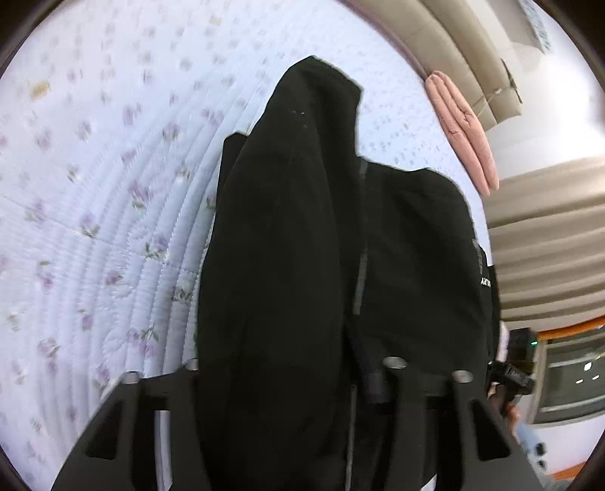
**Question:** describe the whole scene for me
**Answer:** A wide-angle view looks over a white quilted surface with small purple flowers, where a black zippered garment is laid out near the gripper's dark jaws. A folded pink item sits at the far edge beside a beige padded panel. On the right there's a beige curtain and part of another dark device with what looks like a hand near it.

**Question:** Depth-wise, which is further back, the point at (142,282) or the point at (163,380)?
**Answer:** The point at (142,282).

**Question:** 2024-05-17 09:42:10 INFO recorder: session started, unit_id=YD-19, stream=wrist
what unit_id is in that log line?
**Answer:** YD-19

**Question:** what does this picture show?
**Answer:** A black garment with a zipper lies on a white floral quilted cover, with dark gripper jaws in front of it.

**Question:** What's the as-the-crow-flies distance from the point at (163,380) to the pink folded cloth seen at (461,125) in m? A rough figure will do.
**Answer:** Around 1.12 m.

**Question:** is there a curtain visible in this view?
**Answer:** Yes, a beige curtain hangs on the right side.

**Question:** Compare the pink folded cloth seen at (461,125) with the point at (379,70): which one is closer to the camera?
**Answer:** The point at (379,70).

